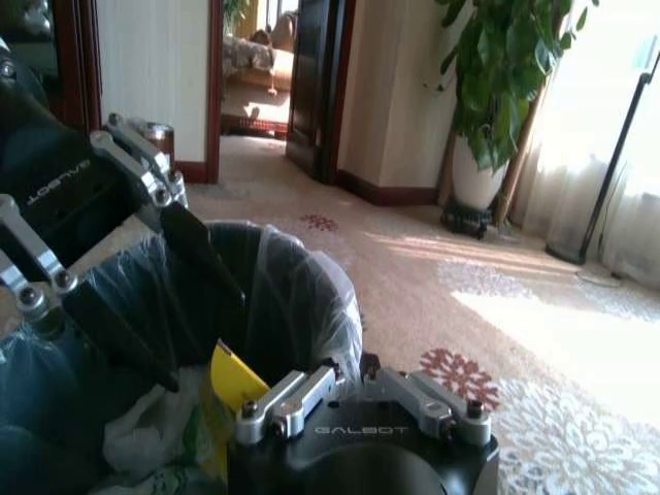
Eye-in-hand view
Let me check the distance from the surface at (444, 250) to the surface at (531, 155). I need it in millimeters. 1090 mm
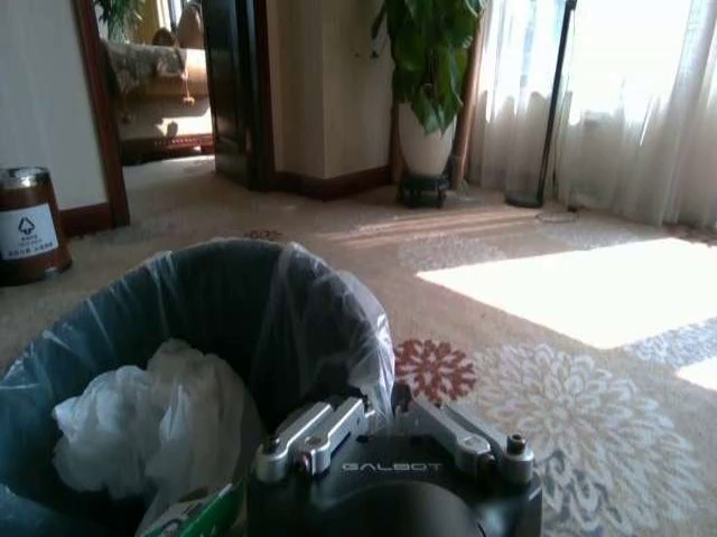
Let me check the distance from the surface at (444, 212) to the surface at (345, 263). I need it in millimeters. 790 mm
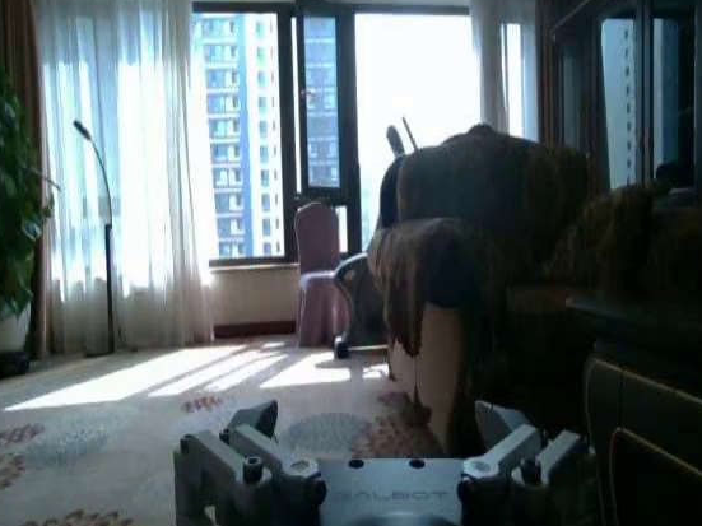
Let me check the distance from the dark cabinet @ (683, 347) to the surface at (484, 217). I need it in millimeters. 1213 mm
